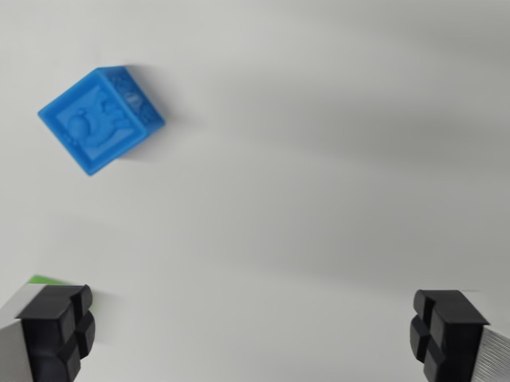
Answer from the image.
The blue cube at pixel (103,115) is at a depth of 0.274 m.
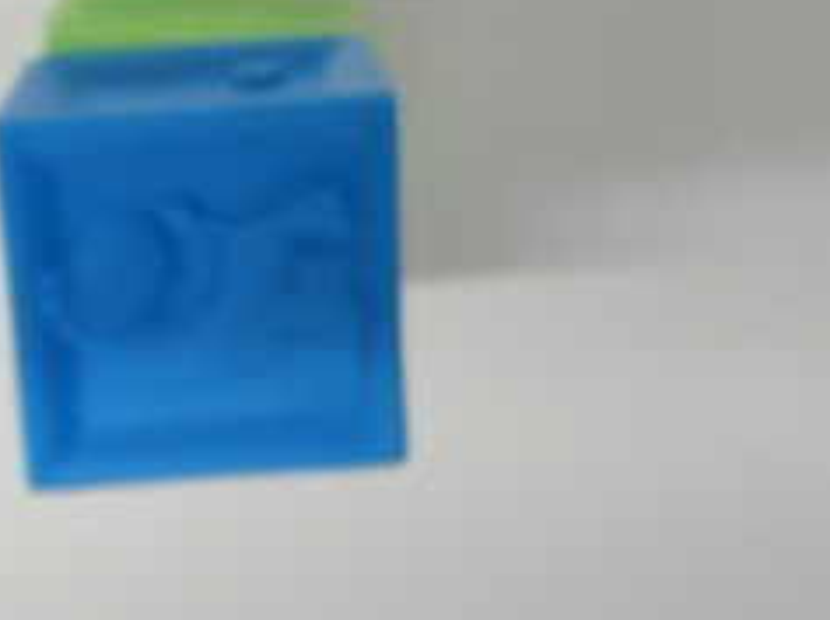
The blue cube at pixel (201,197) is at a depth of 0.237 m.
